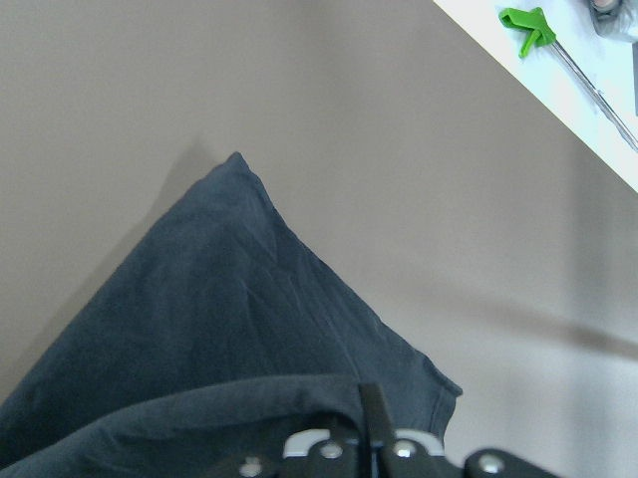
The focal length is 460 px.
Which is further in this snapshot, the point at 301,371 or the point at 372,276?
the point at 372,276

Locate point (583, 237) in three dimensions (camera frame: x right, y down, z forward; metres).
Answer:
(0.428, -0.006, 0.751)

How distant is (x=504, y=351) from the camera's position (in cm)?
54.1

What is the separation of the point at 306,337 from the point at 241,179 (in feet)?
0.424

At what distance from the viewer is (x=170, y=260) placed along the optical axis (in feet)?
1.001

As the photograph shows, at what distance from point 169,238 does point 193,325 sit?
0.060 m

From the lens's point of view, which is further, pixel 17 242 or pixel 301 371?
pixel 301 371

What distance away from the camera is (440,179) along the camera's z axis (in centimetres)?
54.7

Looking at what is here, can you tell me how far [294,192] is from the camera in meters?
0.397

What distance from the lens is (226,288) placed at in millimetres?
318

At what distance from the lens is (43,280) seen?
0.268 metres

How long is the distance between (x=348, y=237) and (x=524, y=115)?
441 millimetres

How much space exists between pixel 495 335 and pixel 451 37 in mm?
388

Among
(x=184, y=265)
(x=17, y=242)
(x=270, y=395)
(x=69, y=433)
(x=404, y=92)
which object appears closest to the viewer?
(x=270, y=395)

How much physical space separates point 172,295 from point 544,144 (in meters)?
0.652

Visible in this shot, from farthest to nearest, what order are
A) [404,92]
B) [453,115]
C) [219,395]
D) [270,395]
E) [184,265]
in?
1. [453,115]
2. [404,92]
3. [184,265]
4. [219,395]
5. [270,395]

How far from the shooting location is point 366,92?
1.616ft

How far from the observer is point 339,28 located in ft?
1.590

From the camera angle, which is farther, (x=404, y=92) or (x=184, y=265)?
(x=404, y=92)

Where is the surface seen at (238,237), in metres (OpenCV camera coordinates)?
(-0.058, -0.003, 0.334)

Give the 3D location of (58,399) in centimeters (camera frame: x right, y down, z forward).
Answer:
(-14.1, 8.6, 25.0)

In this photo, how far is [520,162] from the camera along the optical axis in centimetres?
67.2

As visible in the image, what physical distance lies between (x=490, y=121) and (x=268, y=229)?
1.395ft
